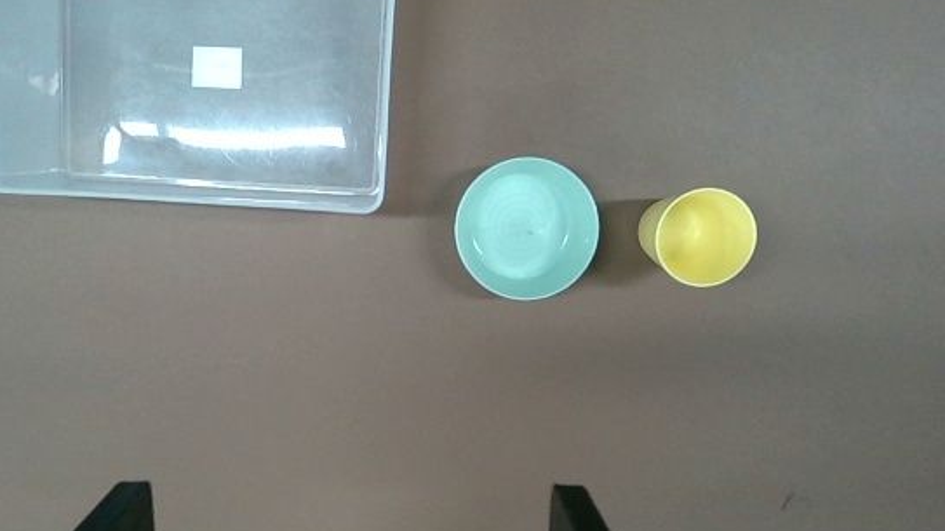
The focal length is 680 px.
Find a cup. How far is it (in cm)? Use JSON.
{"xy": [698, 232], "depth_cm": 58.0}
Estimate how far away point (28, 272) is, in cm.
64.1
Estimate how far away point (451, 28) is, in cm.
58.9
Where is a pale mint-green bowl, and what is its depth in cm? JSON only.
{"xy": [529, 223], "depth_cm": 60.8}
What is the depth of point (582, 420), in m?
0.629
